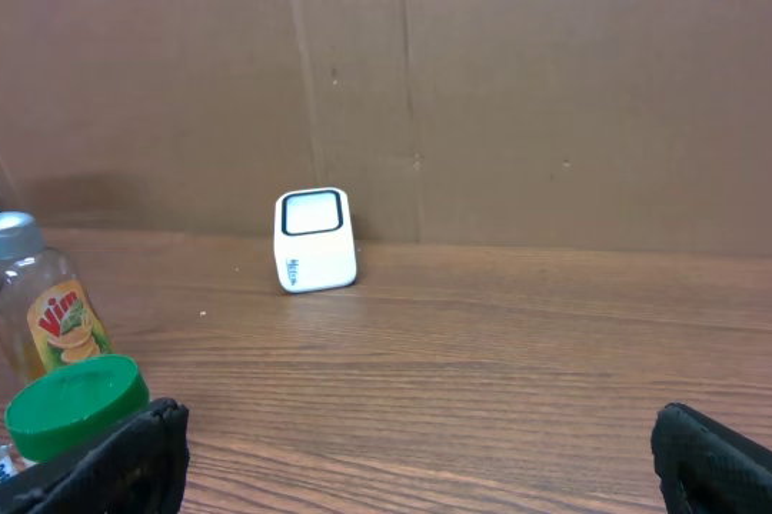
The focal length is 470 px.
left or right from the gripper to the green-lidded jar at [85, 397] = Left.
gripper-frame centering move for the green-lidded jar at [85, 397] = 8 inches to the left, 5 inches down.
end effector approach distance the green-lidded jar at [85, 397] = 5 inches.
